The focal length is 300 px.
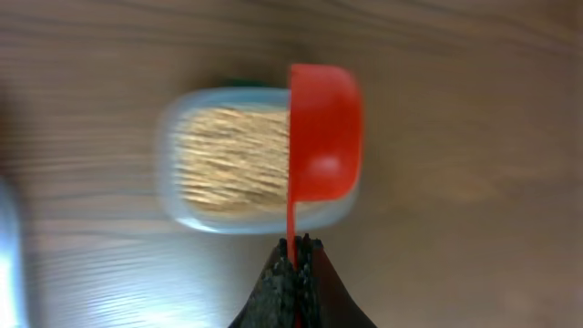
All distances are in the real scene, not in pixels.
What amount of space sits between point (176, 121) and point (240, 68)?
110 millimetres

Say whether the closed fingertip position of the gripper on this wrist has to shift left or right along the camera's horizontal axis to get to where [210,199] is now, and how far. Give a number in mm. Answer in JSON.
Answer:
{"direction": "left", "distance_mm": 68}

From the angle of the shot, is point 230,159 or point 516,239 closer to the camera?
point 230,159

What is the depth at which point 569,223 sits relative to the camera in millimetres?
469

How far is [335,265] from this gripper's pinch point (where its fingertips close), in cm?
28.5

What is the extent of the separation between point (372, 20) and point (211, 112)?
0.760 feet

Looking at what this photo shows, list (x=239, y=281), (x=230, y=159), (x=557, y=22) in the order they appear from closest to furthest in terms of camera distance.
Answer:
(x=230, y=159), (x=239, y=281), (x=557, y=22)

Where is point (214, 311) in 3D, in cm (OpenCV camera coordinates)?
(-8.1, 16.2, 32.1)

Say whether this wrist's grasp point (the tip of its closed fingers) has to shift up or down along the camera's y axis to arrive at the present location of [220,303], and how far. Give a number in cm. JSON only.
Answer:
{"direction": "down", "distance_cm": 12.0}

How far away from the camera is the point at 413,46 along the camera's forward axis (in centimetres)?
36.9

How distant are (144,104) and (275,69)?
5.47 inches

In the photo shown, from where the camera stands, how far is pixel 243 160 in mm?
268

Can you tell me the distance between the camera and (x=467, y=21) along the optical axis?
1.281ft

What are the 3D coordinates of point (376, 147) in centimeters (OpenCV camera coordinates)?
(10.8, -1.9, 36.5)

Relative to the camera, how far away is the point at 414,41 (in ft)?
1.213

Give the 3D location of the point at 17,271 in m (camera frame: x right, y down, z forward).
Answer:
(-0.240, 0.096, 0.259)

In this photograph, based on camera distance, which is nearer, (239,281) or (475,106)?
(239,281)

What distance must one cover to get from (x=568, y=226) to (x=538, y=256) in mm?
75

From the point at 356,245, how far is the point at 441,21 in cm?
30.6

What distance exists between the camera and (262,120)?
0.272 metres

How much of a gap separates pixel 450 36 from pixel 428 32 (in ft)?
0.113

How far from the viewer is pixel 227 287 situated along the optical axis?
1.061ft

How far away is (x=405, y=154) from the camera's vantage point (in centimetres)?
37.7

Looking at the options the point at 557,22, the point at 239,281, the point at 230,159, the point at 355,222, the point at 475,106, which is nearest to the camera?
the point at 230,159

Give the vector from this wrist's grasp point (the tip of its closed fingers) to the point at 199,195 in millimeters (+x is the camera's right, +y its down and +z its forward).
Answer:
(-76, -7, 158)

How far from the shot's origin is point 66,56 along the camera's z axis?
26.9cm

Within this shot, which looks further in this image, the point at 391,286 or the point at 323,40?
the point at 391,286
